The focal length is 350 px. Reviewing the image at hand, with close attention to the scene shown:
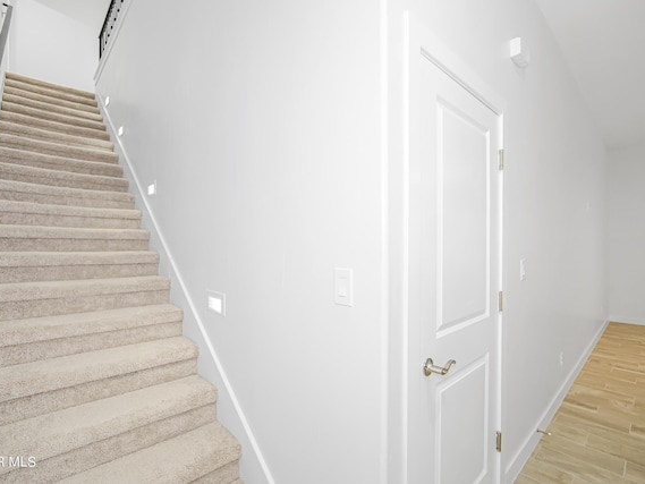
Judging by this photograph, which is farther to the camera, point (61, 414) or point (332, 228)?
point (61, 414)

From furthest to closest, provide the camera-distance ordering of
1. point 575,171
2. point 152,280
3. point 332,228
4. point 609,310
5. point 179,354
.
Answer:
point 609,310 > point 575,171 > point 152,280 > point 179,354 > point 332,228

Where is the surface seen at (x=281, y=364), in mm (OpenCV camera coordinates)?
(-175, 524, 1488)

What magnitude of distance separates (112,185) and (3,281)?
1498mm

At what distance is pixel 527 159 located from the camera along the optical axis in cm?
218

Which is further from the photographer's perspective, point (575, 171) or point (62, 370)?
point (575, 171)

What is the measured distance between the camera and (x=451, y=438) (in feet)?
4.77

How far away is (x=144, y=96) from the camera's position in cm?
317

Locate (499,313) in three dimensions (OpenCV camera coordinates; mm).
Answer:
(928, 375, 1834)

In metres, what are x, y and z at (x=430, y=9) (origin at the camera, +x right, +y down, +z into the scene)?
(0.40, -0.87, 1.31)

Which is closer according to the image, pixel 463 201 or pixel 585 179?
pixel 463 201

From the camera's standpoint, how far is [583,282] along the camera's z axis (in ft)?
12.0

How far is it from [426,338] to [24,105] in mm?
4942

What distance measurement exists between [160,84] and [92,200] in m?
1.16

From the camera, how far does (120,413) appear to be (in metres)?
1.59

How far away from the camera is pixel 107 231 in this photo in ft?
8.73

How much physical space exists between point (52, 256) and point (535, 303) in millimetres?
3153

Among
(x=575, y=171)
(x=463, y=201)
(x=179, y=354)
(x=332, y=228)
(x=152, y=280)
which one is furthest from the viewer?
(x=575, y=171)

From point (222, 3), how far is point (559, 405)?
3.75 m

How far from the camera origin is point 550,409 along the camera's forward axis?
264 cm

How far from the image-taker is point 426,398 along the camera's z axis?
129 cm

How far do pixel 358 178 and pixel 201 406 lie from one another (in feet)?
4.94

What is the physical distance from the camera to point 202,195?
6.87 feet
